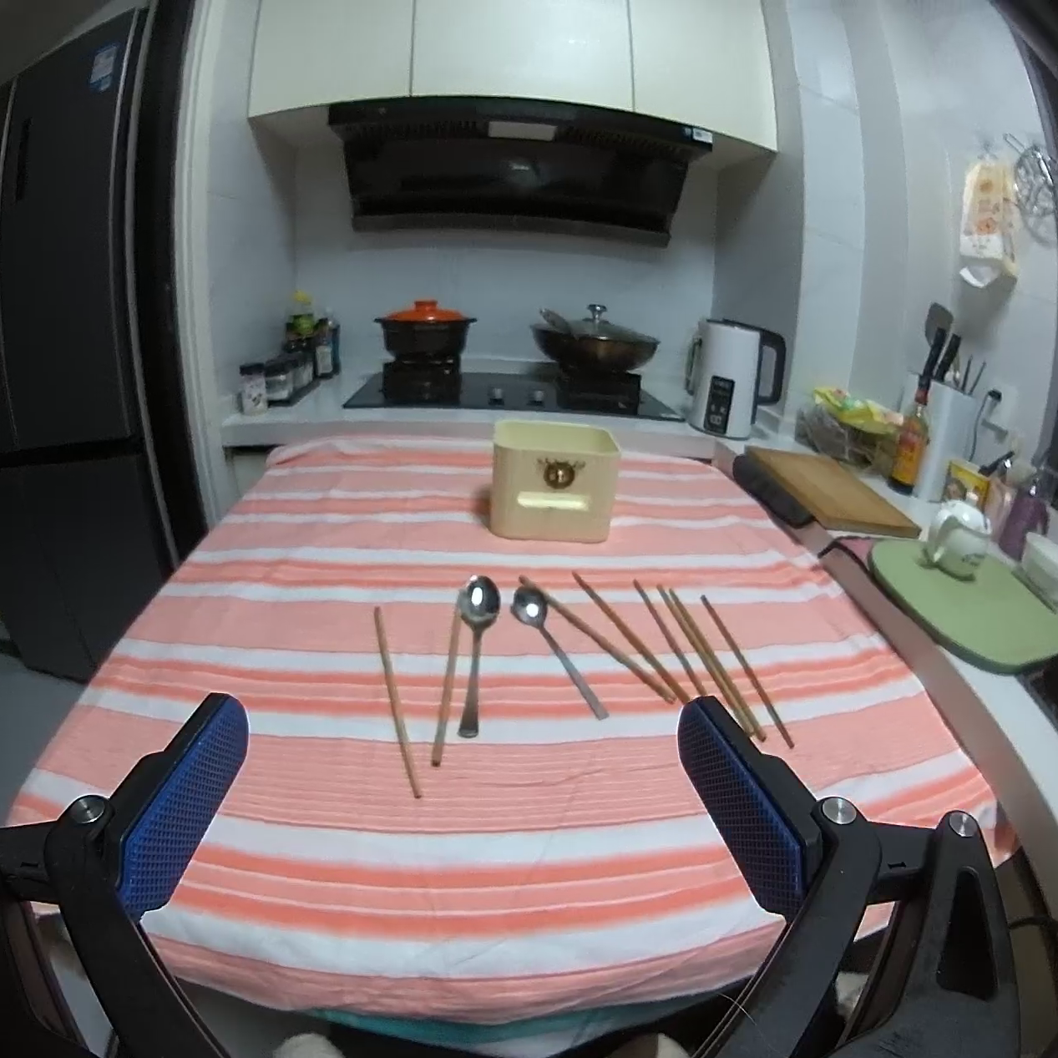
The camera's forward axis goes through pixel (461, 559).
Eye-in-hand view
What would the coordinates of the kettle be in the camera's reference frame (x right, y forward, z up), in meters?
(0.504, 0.834, 0.303)

